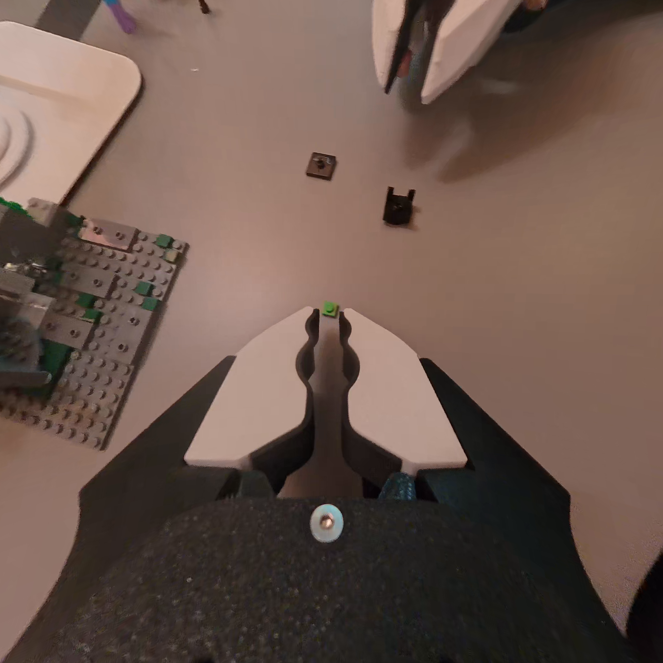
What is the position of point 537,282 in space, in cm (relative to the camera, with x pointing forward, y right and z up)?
(15.8, 11.7, 2.8)

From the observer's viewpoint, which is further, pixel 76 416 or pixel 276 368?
pixel 76 416

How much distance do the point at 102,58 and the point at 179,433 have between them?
0.306m

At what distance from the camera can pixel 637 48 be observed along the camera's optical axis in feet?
0.607

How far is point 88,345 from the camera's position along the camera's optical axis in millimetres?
164

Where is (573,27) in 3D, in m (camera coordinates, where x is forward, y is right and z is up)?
(0.192, 0.167, 0.210)

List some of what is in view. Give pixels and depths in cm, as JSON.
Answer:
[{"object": "grey table", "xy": [502, 323], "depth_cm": 15.5}]

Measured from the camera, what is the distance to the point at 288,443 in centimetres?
6.8

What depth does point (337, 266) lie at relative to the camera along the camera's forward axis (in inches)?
6.63

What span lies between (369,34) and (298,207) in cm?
14.8

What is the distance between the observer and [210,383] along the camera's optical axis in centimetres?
8.2

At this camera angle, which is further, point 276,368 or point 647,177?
point 647,177

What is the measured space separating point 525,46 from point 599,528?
0.970 ft

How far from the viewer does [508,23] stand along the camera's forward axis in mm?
172

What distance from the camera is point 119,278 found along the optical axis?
17.2 cm

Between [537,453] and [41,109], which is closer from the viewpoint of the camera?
[537,453]

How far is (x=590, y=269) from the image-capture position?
15.7 centimetres

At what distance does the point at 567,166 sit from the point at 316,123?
6.38 inches
